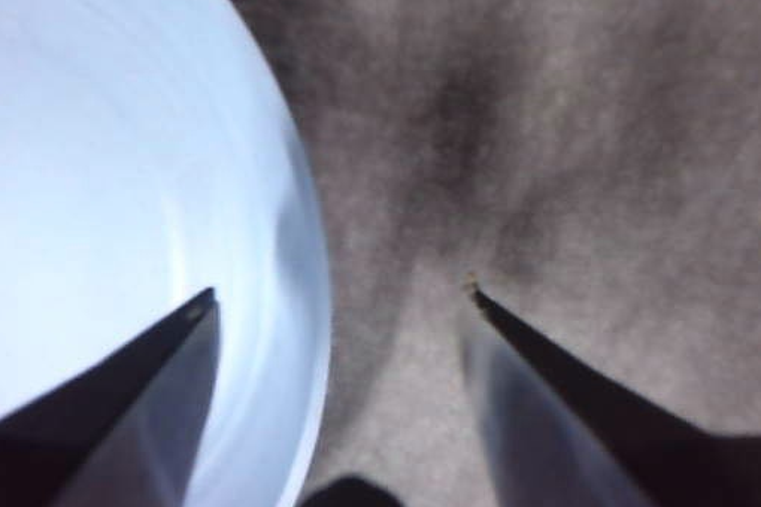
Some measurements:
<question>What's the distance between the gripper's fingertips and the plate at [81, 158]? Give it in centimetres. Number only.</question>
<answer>6.9</answer>
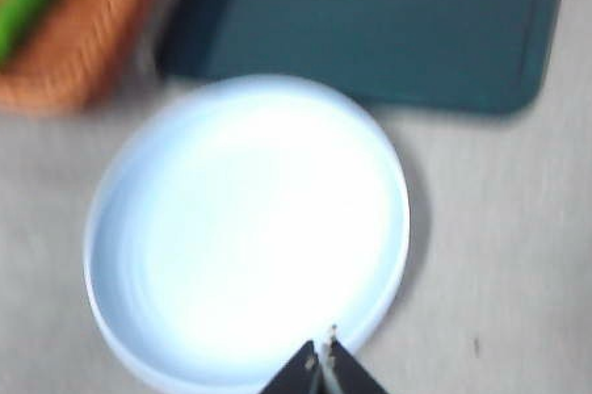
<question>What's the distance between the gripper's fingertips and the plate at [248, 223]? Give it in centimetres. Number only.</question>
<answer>24.0</answer>
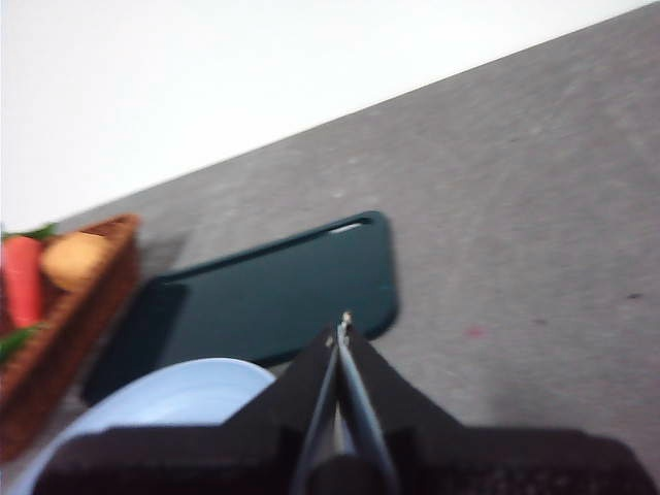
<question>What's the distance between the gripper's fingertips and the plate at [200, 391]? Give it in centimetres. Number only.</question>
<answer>20.9</answer>
